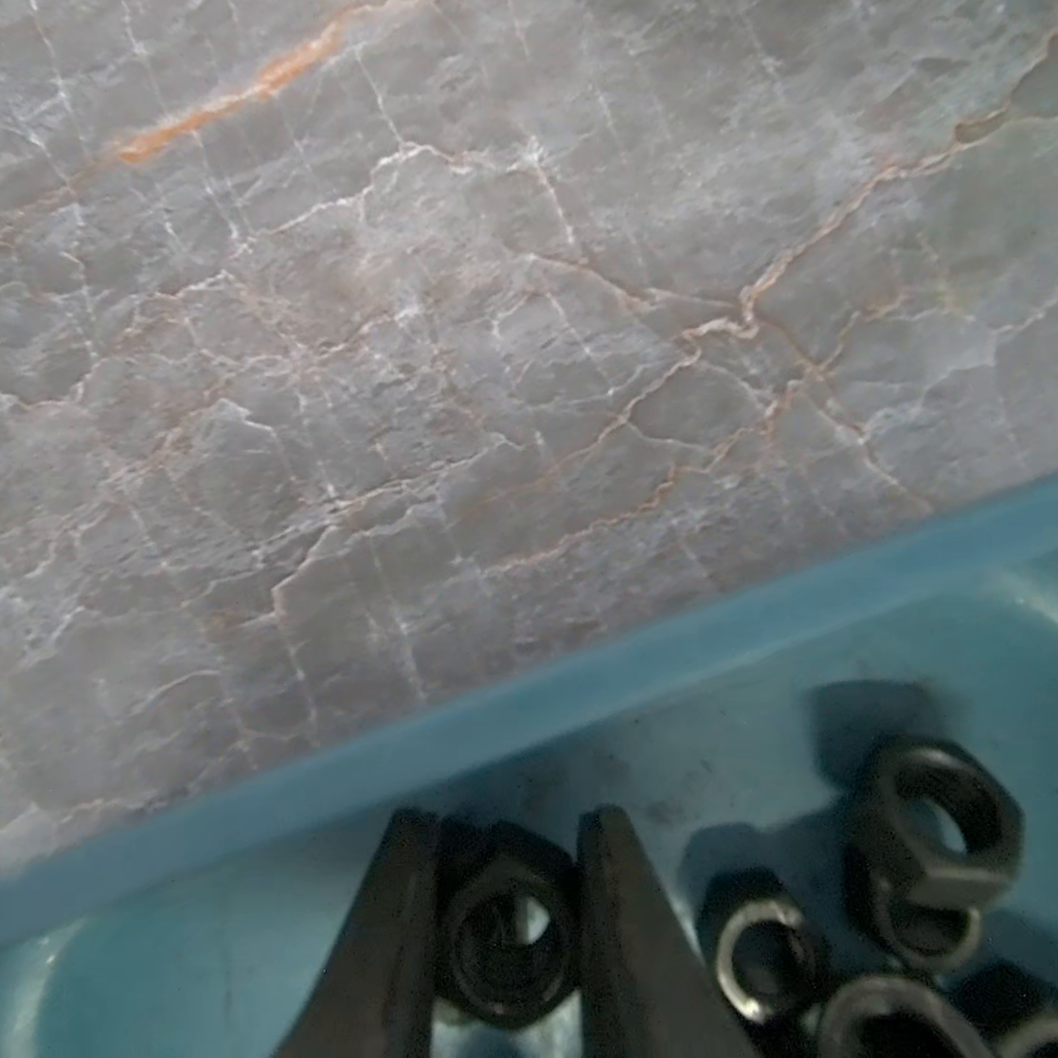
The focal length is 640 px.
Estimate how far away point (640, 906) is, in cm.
6.4
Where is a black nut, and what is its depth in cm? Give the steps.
Location: (919, 771)
Edge pixels: (884, 877), (988, 772)
Size in pixels = √((988 - 884)² + (877 - 772)²) = 148 px
True size ≈ 2.3 cm
Distance from the camera = focal length · true size / size in pixels = 640 · 2.3 / 148 = 9.9 cm
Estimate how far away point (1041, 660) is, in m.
0.11
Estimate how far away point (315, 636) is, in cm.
12.5
